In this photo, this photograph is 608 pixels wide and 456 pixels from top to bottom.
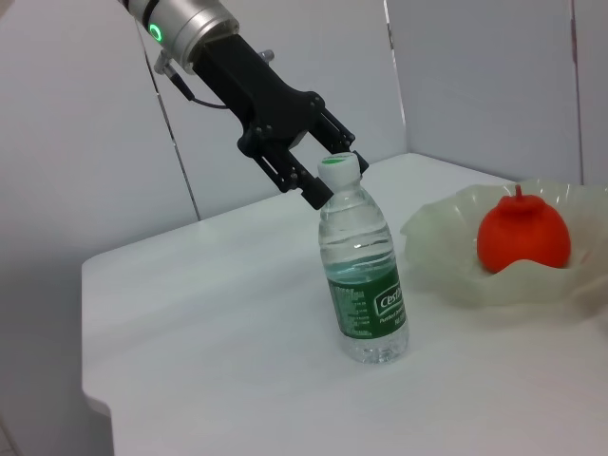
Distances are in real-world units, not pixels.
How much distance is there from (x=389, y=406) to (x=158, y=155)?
625mm

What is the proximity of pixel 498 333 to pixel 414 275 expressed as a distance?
144mm

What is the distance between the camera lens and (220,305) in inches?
26.09

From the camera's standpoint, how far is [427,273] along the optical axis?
1.872 ft

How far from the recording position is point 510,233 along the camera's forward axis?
562 millimetres

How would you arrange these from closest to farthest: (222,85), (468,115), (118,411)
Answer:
(222,85)
(118,411)
(468,115)

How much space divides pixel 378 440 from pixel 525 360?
0.452 ft

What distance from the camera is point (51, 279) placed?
36.00 inches

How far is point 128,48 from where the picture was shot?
866mm

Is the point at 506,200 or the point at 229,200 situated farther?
the point at 229,200

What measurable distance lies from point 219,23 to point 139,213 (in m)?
0.55

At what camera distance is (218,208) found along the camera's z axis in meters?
0.99

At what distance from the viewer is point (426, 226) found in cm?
62.0

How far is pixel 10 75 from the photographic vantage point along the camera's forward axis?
2.684 feet

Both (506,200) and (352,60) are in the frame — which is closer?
(506,200)

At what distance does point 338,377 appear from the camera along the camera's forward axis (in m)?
0.49

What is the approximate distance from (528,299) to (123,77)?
66.2 centimetres

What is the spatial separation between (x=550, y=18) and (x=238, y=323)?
49.6 cm

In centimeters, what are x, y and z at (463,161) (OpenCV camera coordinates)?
(24.5, -11.0, 92.6)

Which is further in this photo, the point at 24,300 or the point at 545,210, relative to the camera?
the point at 24,300

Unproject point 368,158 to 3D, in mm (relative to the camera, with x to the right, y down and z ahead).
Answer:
(106, -131, 1055)

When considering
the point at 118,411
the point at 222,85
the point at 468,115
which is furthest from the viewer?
the point at 468,115

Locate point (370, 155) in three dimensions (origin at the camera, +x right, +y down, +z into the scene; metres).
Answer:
(0.109, -0.136, 1.053)
